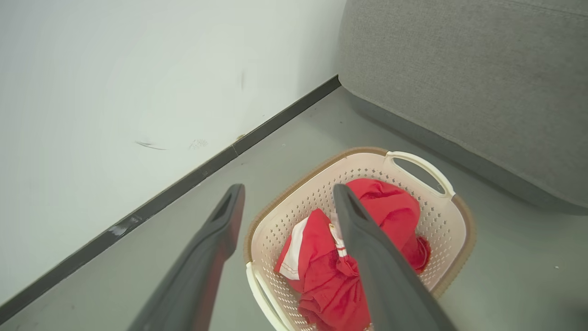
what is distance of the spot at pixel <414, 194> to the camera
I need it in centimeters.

35.9

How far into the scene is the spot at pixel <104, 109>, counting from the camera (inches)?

15.5

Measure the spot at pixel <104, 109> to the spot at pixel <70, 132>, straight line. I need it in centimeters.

7.0

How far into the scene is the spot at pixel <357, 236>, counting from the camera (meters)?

0.078

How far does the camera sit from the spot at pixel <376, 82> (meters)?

0.460

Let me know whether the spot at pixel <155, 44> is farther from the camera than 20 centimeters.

Yes

